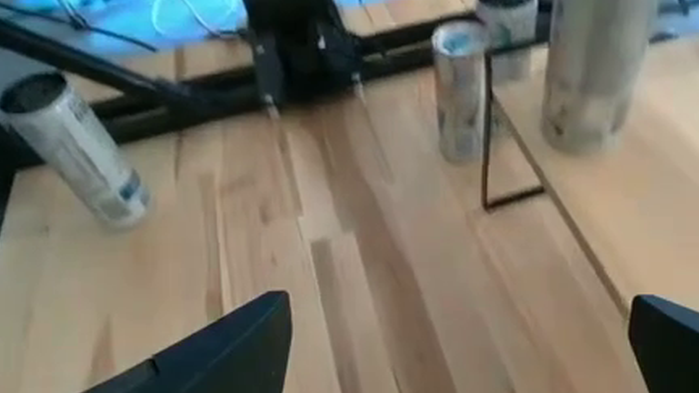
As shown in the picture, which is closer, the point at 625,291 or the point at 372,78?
the point at 625,291

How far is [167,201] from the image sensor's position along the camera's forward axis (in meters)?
0.601

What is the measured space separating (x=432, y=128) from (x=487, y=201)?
4.96 inches

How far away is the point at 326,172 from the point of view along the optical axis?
1.921 ft

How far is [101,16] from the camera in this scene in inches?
107.42

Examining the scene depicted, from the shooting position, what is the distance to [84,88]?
0.754m

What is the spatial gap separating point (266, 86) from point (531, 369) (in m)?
0.450

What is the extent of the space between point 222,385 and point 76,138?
18.91 inches

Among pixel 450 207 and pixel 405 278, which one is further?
pixel 450 207

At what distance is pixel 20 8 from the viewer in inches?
109.46

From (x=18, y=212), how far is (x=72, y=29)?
237.0 centimetres

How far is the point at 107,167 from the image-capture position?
0.533 meters

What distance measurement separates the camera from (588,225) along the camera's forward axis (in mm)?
306

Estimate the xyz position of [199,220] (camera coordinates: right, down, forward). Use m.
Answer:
(-0.153, 0.026, 0.572)

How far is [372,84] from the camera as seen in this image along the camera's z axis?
0.672 m

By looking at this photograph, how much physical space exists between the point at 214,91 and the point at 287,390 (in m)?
0.413

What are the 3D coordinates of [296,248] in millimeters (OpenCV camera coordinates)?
(-50, 51, 526)

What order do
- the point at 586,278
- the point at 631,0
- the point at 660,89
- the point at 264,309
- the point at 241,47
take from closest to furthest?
the point at 264,309 < the point at 631,0 < the point at 660,89 < the point at 586,278 < the point at 241,47

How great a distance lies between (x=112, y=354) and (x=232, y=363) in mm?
463

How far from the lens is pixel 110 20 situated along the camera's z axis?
2.689 m

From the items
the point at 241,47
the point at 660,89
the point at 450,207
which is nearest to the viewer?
the point at 660,89

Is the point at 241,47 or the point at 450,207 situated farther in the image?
the point at 241,47

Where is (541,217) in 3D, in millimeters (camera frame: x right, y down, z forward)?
(187, 20, 493)
